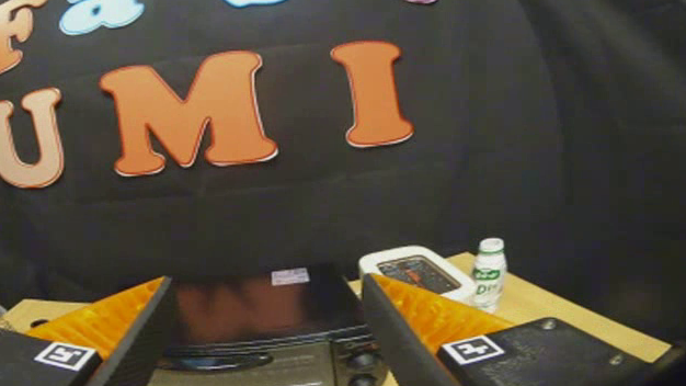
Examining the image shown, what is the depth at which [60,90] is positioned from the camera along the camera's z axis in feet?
2.184

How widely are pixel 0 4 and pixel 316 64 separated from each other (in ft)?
3.335

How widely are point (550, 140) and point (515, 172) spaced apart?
0.666ft

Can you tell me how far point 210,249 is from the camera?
826 millimetres

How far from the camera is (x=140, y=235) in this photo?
0.782m

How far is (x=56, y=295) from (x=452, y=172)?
3.906 feet

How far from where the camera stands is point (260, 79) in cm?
78.4

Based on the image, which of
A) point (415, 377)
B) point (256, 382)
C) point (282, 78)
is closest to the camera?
point (415, 377)

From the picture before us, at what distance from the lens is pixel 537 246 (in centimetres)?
108.2

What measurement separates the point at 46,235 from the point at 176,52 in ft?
2.216

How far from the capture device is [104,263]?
2.531ft

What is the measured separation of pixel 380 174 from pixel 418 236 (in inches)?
8.69

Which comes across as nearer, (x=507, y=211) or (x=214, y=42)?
(x=214, y=42)

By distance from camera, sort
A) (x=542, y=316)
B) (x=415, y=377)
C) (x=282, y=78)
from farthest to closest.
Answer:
(x=282, y=78) → (x=542, y=316) → (x=415, y=377)

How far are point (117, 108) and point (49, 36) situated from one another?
0.345 metres

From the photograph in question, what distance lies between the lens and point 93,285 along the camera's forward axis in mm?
771

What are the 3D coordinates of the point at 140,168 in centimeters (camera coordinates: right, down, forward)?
(-47.3, -6.0, 74.8)

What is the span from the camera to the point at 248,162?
2.658ft

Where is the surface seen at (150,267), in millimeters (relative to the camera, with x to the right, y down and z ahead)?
(-473, 228, 799)

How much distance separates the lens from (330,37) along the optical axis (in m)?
0.809

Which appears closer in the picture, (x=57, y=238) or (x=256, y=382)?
(x=256, y=382)

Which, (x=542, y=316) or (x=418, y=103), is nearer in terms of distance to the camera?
(x=542, y=316)

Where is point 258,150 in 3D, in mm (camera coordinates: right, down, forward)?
(-195, -111, 807)
